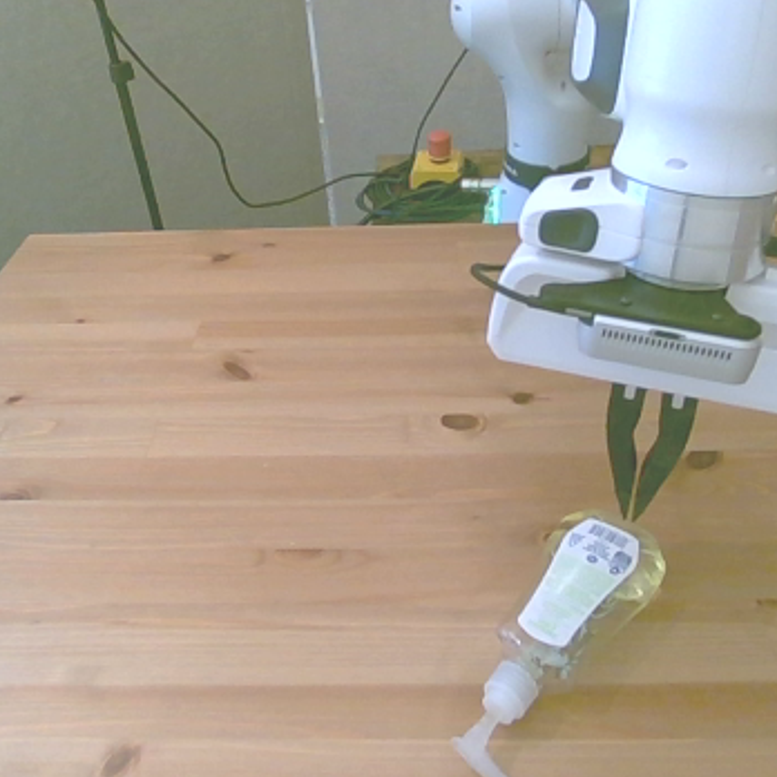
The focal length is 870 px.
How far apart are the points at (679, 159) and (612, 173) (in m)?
0.043
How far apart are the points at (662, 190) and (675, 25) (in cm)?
7.8
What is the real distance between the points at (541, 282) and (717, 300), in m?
0.093
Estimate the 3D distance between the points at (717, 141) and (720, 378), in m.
0.138
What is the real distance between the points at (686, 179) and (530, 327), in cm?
12.8
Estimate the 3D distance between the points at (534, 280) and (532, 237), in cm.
3.2
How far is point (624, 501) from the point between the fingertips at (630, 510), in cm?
1.8
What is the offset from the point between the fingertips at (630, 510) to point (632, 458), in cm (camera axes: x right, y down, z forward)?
-0.5, -3.7, -2.7
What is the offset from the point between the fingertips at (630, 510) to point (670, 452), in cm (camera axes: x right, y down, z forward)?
1.4, -4.3, -3.7
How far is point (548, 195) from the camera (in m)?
0.485
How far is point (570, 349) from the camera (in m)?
0.497
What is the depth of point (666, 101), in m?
0.408
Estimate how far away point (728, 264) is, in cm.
43.2
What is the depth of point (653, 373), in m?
0.487
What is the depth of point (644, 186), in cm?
43.4
